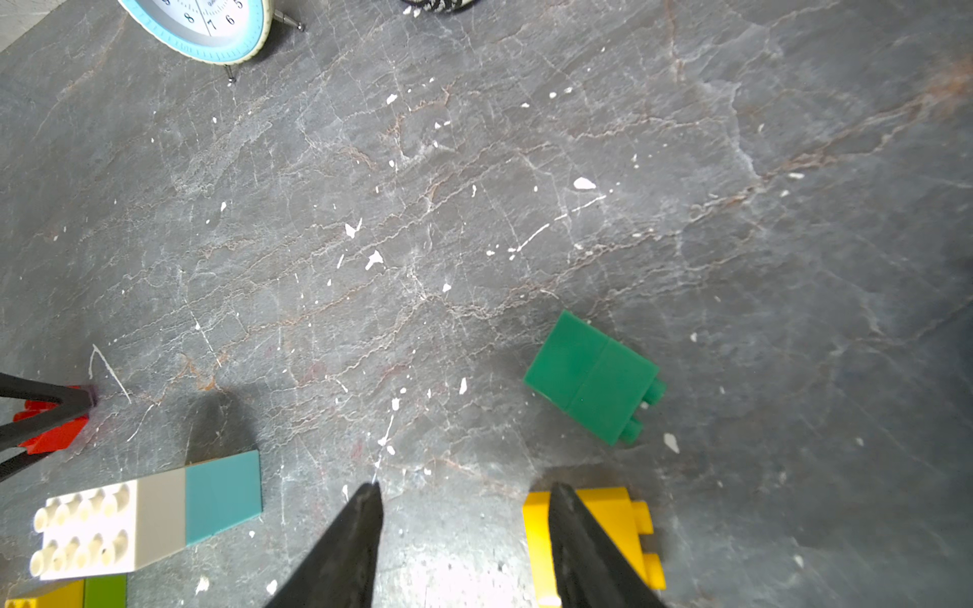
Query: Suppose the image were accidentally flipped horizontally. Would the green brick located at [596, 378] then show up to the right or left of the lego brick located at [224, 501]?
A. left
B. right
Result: A
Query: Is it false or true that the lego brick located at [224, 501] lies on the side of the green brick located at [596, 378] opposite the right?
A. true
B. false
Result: A
